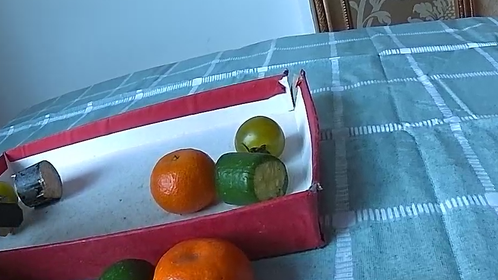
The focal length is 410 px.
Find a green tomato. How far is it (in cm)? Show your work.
Position in the image: (259, 135)
Edges: (236, 132), (285, 138)
Size in the image = √((285 - 236)² + (138 - 132)²) = 49 px
Real size ≈ 3.3 cm
Depth = focal length · real size / size in the image = 410 · 3.3 / 49 = 27.6 cm
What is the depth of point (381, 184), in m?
0.229
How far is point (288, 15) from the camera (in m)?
0.839
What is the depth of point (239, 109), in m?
0.345
